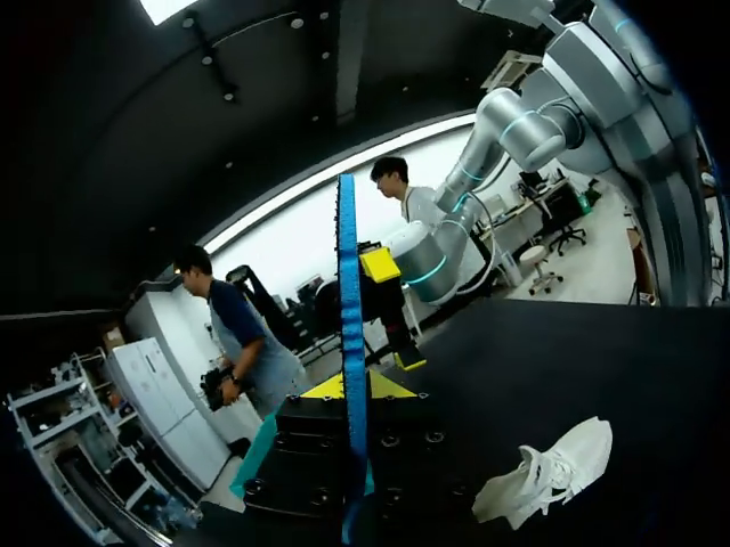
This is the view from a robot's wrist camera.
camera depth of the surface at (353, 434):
0.07 metres
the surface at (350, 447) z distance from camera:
0.07 metres
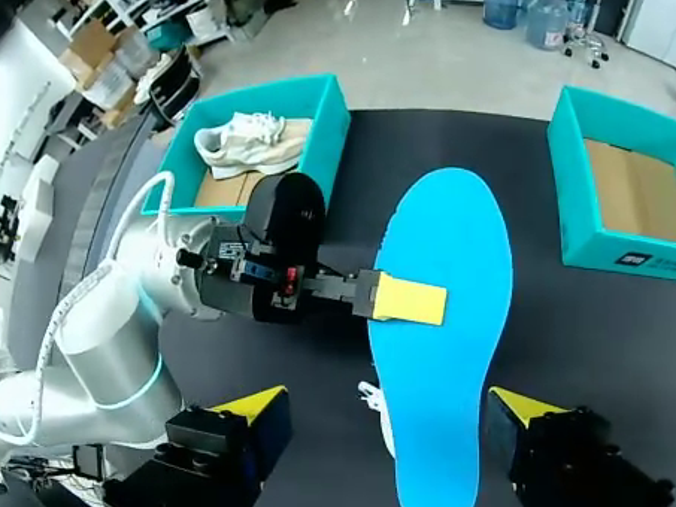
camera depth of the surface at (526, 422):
0.07 metres
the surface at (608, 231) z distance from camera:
0.29 metres
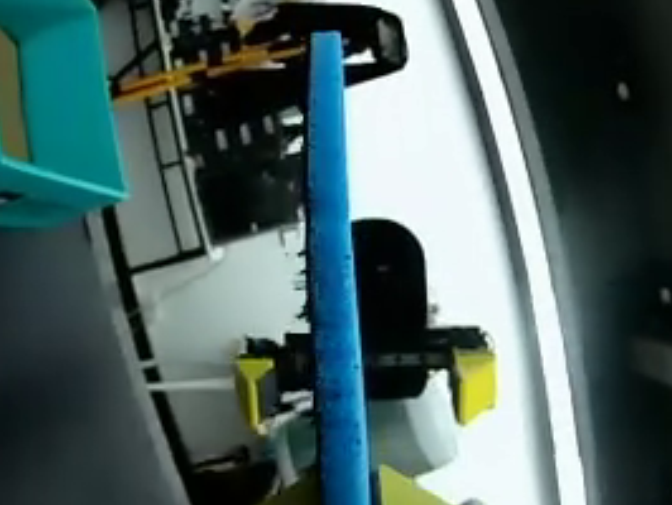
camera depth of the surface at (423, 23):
3.27 metres
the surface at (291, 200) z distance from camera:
2.77 metres
